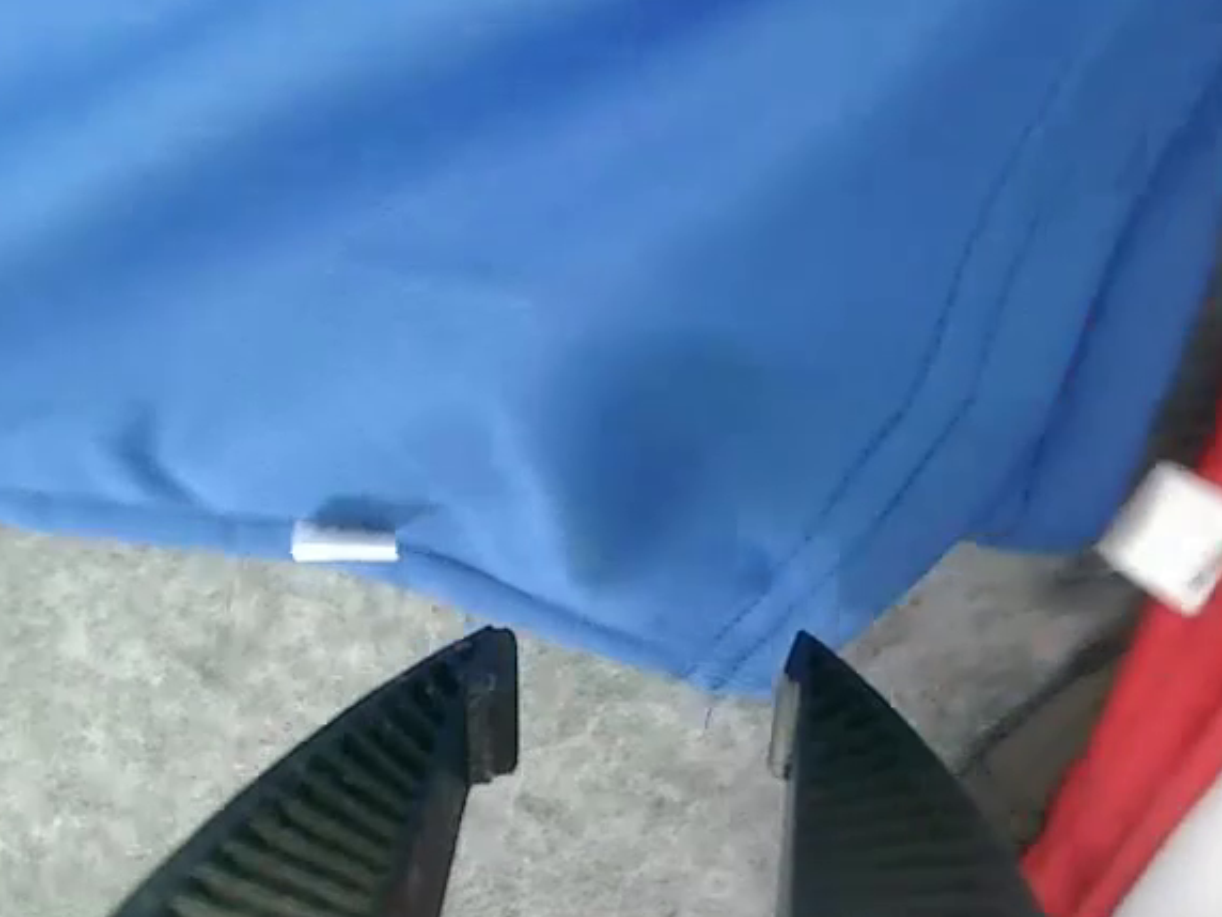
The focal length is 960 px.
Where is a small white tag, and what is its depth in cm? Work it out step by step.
Pixel: (1176, 535)
Opposite edges: (1143, 587), (1208, 482)
Apparent span = √((1208 - 1143)² + (587 - 482)²) = 123 px
Physical span ≈ 1.6 cm
Depth = focal length · physical span / apparent span = 960 · 1.6 / 123 = 12.5 cm
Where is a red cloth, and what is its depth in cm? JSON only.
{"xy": [1176, 717], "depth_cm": 12.3}
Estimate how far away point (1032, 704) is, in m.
0.16
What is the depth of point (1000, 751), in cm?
16.6
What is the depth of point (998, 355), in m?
0.12
